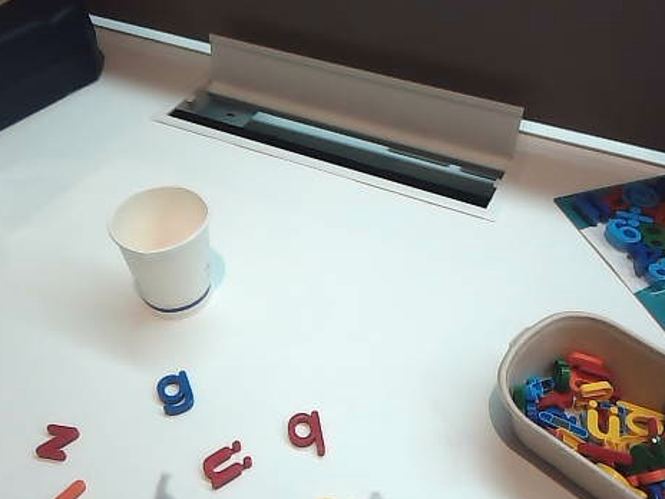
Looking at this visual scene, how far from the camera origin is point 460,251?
574 millimetres

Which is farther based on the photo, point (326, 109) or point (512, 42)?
point (326, 109)

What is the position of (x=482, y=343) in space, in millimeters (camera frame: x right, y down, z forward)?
(115, 72, 498)

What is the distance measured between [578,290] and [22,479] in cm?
43.5

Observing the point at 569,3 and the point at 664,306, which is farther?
the point at 569,3

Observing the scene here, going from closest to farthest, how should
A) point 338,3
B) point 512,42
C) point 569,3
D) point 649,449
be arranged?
point 649,449, point 569,3, point 512,42, point 338,3

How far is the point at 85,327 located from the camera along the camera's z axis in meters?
0.51

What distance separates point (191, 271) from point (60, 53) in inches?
15.57

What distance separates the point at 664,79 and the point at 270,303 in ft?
1.34

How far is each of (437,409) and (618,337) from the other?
13.3 cm

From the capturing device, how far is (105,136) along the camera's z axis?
707 millimetres

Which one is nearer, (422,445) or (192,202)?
(422,445)

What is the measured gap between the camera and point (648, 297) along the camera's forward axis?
1.739 feet

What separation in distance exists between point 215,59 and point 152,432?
0.48 meters

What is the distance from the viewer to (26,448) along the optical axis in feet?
1.43

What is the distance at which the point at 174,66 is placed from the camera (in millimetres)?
820

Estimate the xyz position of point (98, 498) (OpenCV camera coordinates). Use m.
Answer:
(-0.148, 0.157, 0.411)

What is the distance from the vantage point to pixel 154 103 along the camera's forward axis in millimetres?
754

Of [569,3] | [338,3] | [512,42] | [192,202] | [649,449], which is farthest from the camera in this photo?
[338,3]

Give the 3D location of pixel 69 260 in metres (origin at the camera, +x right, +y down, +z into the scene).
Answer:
(-0.229, 0.009, 0.568)

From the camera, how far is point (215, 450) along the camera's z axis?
43.4 cm

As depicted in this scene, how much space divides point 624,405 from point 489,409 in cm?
9.1

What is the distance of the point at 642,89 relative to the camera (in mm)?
612
